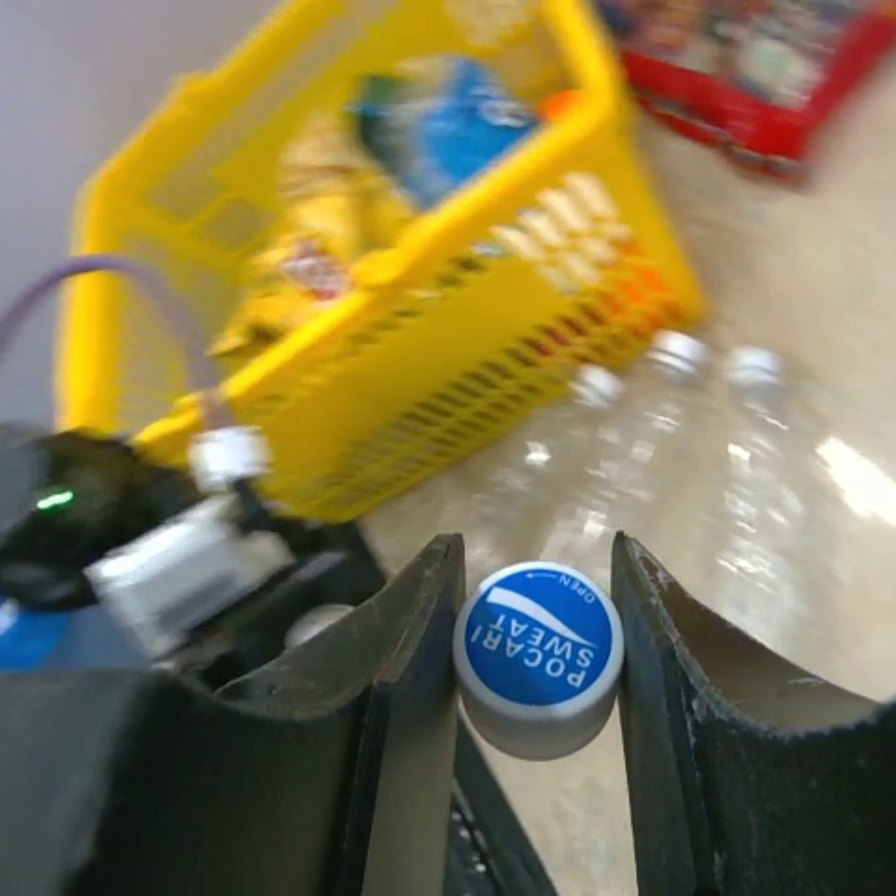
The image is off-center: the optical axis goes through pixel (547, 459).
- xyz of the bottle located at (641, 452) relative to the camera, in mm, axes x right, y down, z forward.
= (69, -5, 538)
